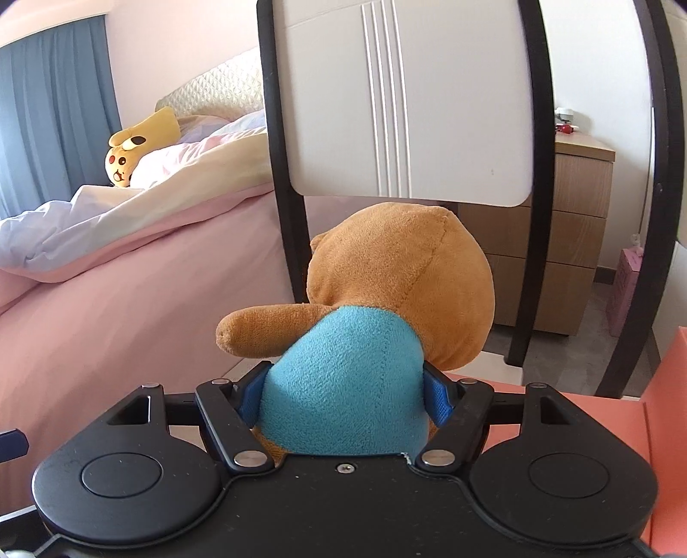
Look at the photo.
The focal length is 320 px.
how much further is point column 360, row 176 than point column 461, row 310 from the cam

19.9 centimeters

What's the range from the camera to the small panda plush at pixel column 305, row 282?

This photo doesn't show any small panda plush.

